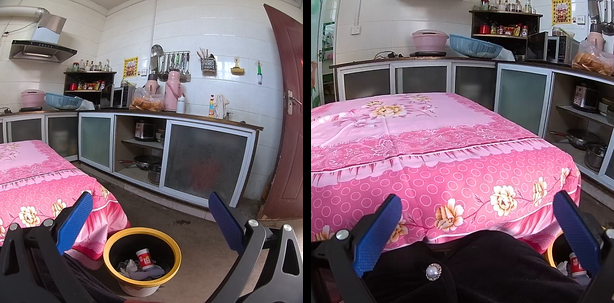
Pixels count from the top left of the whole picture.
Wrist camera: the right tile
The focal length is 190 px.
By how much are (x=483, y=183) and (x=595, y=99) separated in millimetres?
1364

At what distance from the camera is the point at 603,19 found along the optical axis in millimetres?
954

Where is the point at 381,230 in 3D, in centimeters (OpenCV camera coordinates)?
(-4.2, 4.1, 8.4)

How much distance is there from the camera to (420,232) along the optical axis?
0.23 m

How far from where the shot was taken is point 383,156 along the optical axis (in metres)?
0.31

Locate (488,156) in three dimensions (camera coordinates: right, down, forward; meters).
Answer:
(0.045, 0.009, 0.332)

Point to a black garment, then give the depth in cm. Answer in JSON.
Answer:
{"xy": [477, 280], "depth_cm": 18.6}

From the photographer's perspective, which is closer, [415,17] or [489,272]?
[489,272]

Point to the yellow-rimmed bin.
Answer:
[552,258]

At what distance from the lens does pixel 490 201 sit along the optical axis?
27.0 cm

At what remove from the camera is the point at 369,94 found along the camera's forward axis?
126.4cm

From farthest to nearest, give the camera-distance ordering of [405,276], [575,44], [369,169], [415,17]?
[415,17] → [575,44] → [369,169] → [405,276]

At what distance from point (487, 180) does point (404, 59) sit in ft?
4.26

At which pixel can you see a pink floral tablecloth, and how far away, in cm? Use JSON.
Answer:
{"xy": [404, 154], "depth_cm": 32.2}

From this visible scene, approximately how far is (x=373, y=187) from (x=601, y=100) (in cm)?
153.7

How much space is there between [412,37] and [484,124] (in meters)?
1.70

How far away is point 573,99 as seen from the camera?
1.30 meters

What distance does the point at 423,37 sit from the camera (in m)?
1.48

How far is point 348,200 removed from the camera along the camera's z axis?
209 mm

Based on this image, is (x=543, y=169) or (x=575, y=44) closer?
(x=543, y=169)
